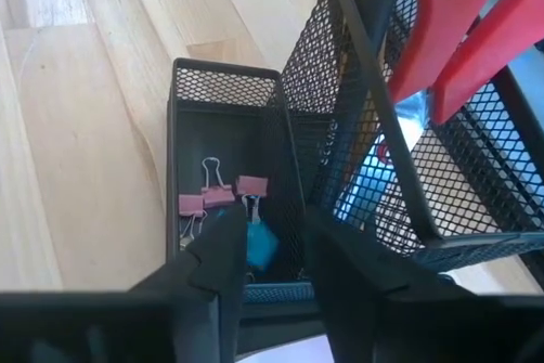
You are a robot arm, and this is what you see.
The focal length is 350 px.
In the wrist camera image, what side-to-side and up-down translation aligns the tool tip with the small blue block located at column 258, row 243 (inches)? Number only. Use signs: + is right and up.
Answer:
-0.2, -1.5
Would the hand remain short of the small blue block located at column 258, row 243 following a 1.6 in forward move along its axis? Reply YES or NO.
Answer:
YES
